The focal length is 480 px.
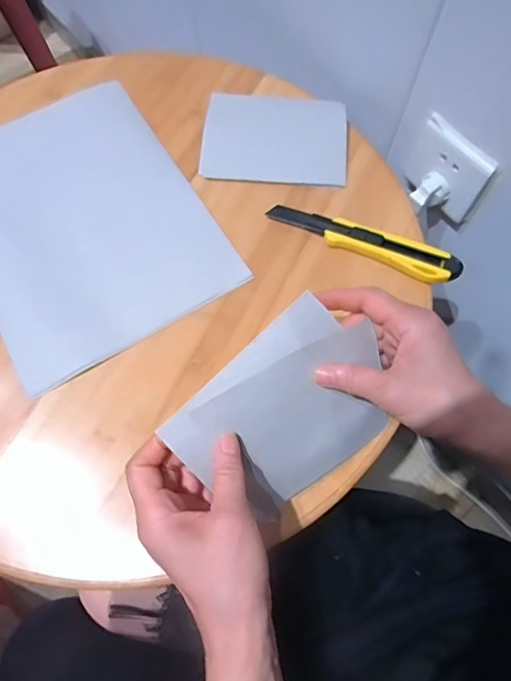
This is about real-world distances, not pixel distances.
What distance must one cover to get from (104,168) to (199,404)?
1.059 ft

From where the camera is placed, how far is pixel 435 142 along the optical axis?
48.7cm

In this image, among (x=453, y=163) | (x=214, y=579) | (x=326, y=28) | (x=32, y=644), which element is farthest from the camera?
(x=326, y=28)

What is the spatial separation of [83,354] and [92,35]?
3.319 ft

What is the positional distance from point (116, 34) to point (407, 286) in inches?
35.22

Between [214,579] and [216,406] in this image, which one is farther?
[216,406]

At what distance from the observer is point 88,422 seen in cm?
41.2

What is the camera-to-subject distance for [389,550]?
444 millimetres

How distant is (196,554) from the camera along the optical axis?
28.8 centimetres

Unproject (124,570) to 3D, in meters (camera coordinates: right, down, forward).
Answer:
(-0.107, 0.188, 0.387)

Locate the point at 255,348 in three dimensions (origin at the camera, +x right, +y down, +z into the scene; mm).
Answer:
(0, 6, 345)

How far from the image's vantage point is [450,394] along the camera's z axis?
312 millimetres

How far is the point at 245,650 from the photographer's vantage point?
27.2 centimetres

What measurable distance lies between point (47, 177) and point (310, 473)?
1.334 ft

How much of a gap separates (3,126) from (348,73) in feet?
1.29

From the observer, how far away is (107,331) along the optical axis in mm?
467

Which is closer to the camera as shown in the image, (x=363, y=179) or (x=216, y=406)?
(x=216, y=406)

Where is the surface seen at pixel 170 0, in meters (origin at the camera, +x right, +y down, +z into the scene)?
(-0.131, -0.522, 0.731)

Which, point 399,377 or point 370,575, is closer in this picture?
point 399,377

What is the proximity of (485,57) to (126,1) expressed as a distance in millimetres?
697

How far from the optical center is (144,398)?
42.4 centimetres

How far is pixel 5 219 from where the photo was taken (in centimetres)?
48.8

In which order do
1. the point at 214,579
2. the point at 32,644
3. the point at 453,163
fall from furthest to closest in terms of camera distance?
the point at 453,163
the point at 32,644
the point at 214,579
